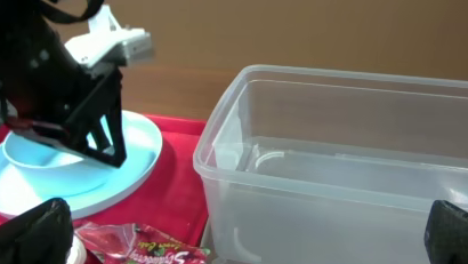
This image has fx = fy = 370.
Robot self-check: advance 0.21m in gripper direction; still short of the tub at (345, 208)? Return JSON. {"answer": false}
